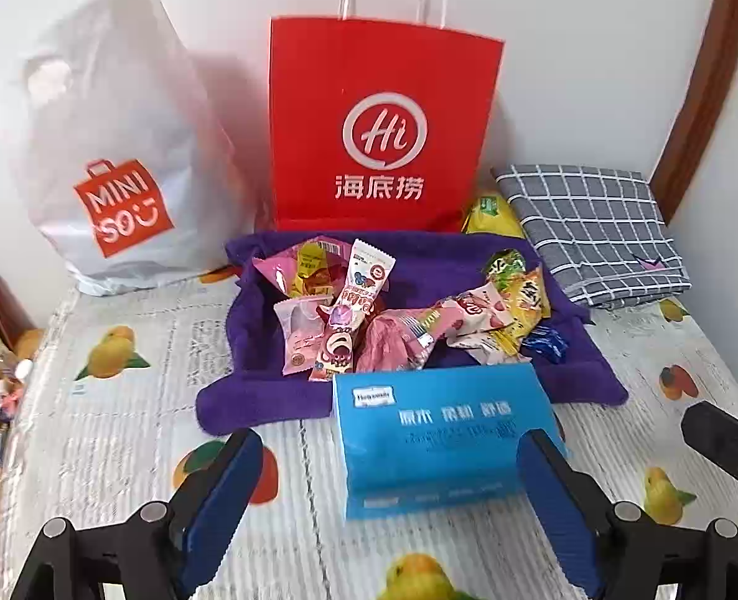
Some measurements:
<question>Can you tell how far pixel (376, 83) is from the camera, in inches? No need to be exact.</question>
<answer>13 in</answer>
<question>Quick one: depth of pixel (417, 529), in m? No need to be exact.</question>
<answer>0.23 m</answer>
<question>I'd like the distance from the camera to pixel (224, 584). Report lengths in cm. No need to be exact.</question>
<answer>19 cm</answer>
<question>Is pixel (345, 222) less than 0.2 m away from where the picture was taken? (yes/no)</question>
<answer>no</answer>
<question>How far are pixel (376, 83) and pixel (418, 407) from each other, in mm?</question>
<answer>287 mm</answer>
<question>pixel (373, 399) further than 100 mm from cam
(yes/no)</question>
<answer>yes</answer>
